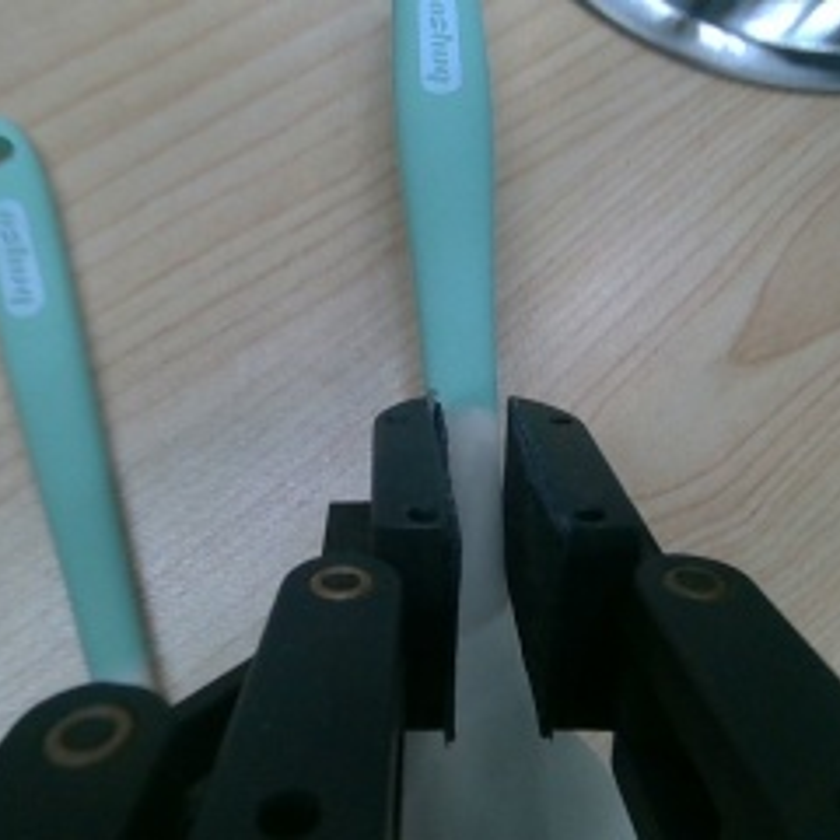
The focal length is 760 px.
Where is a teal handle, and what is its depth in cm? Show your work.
Location: (12, 215)
Edges: (20, 413), (95, 395)
Size in pixels = √((95 - 20)² + (413 - 395)²) = 77 px
Actual size ≈ 1.3 cm
Distance = focal length × actual size / size in pixels = 760 × 1.3 / 77 = 12.8 cm
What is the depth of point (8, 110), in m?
0.154
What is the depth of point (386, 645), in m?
0.063
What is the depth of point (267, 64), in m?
0.160
